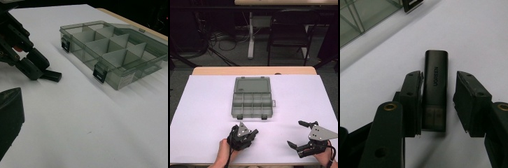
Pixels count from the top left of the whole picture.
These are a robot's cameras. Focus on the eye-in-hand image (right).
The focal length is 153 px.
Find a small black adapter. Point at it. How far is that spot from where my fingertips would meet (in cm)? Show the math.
Where the fingertips would meet: pixel (441, 94), depth ≈ 11.4 cm
Small black adapter: pixel (436, 87), depth ≈ 9.9 cm
Forward = object depth - fingertip depth = 9.9 - 11.4 = -1.5 cm
Right of the fingertips ≈ -0.4 cm
Down from the fingertips ≈ -0.5 cm
Straight-line distance = √(forward² + right² + down²) = √((-1.5)² + (-0.4)² + (-0.5)²) = 1.6 cm
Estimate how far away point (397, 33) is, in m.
0.142
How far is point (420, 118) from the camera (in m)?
0.086
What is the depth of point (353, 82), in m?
0.118
